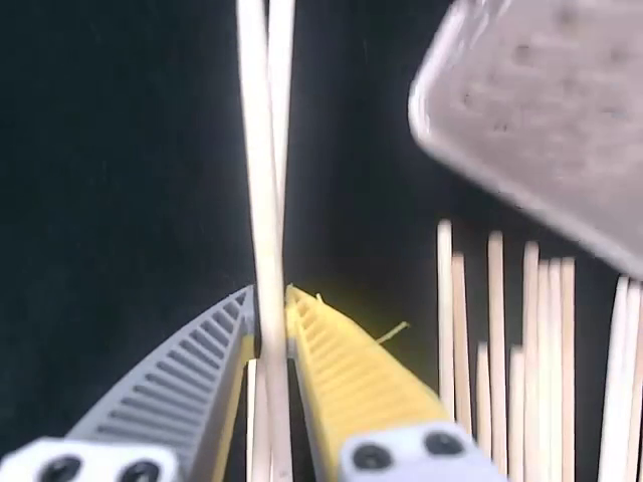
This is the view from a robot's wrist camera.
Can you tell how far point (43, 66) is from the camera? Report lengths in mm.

166 mm

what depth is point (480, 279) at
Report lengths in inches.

7.3 in

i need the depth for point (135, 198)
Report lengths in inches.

6.5 in

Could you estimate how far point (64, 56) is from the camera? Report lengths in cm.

16.8 cm

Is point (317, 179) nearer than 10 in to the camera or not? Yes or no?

yes

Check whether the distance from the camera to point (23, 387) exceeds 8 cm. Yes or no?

yes

